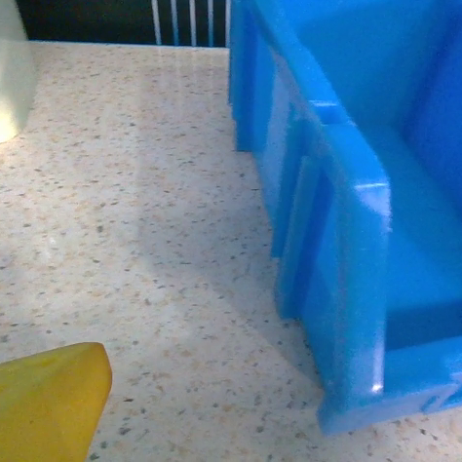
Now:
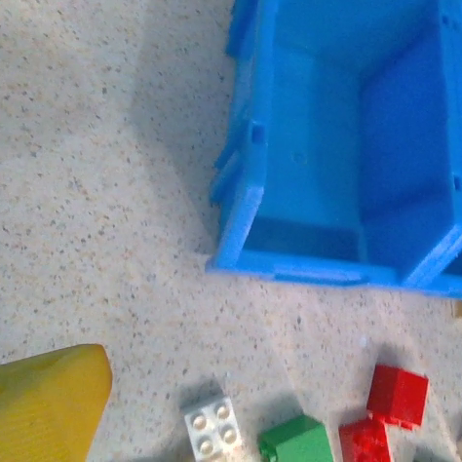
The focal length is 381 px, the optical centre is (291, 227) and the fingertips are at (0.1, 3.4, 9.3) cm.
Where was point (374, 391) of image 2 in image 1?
out of view
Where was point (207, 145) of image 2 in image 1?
[251, 250]
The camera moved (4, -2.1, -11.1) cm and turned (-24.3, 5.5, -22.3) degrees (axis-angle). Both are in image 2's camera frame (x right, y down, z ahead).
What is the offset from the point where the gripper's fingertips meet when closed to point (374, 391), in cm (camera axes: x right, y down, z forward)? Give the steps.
In image 1: out of view, so can't triangulate
Depth ≈ 31.4 cm
Right of the camera = (x - centre x) * depth / focal length = (374 - 291) * 31.4 / 381 = 6.8 cm
Down from the camera = (y - centre y) * depth / focal length = (391 - 227) * 31.4 / 381 = 13.5 cm
Offset = (right, down, depth) - fingertips = (6.8, 13.5, 31.4) - (0.1, 3.4, 9.3) = (6.7, 10.1, 22.1) cm
Would closing now pinch that exact spot? no
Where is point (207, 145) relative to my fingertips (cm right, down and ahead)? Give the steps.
In image 1: (251, 250)
Lens distortion: small
Without the rotation = (251, 250) rotated by (24.3, -5.5, 22.3) degrees = (237, 58)
Parallax in y = 58 - 145 = -87 px
Pixels from centre = 58 - 227 = -169 px
Depth = (focal length * move down - pixels from centre * move ahead) / parallax = (381 * (-2.1) - (-169) * (-11.1)) / (-87) = (-800.1 - 1875.9) / (-87) = -2676 / (-87) = 30.8 cm
Right of the camera = (x - centre x) * depth / focal length = (207 - 291) * 30.8 / 381 = -6.8 cm
Down from the camera = (y - centre y) * depth / focal length = (145 - 227) * 30.8 / 381 = -6.6 cm
Offset = (right, down, depth) - fingertips = (-6.8, -6.6, 30.8) - (0.1, 3.4, 9.3) = (-6.9, -10.0, 21.5) cm
Would closing now pinch that exact spot? no
